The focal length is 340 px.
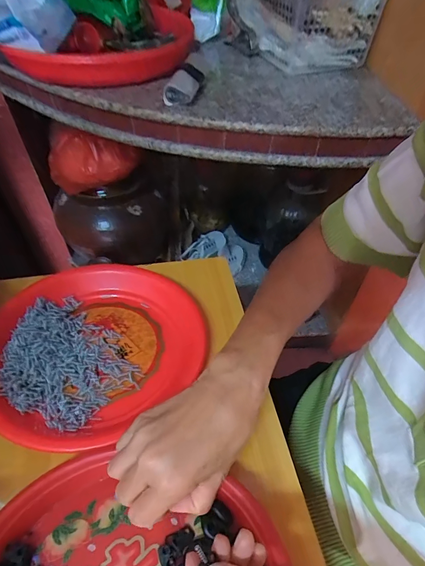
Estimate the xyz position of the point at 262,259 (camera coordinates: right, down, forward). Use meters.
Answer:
(0.149, -0.054, 1.018)

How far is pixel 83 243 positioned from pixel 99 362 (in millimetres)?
617

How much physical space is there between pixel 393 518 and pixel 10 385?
360mm

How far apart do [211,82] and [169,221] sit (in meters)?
0.343

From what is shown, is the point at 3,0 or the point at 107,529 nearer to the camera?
the point at 107,529

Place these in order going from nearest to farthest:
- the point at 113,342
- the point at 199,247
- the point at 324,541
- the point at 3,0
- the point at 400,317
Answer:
the point at 400,317 < the point at 324,541 < the point at 113,342 < the point at 3,0 < the point at 199,247

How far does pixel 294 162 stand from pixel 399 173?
0.354m

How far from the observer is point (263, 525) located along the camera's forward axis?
0.756ft

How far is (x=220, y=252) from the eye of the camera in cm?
103.5

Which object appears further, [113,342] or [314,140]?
[314,140]

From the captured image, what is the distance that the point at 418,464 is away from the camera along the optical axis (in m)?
0.200

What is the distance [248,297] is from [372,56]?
571 mm

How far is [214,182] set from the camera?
3.566ft

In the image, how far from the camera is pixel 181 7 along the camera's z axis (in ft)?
2.813

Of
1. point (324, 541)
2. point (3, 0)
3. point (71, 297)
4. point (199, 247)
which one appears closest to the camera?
point (324, 541)

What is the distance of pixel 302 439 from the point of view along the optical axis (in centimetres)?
34.5

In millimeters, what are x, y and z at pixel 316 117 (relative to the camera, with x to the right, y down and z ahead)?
(168, -252, 598)

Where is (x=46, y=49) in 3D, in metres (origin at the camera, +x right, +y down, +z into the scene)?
(-0.246, -0.336, 0.598)

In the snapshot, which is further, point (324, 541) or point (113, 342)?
point (113, 342)

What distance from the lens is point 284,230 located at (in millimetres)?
991

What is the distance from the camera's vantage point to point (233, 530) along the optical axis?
9.55 inches

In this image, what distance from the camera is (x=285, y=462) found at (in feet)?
0.965

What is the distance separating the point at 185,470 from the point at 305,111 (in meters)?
0.593
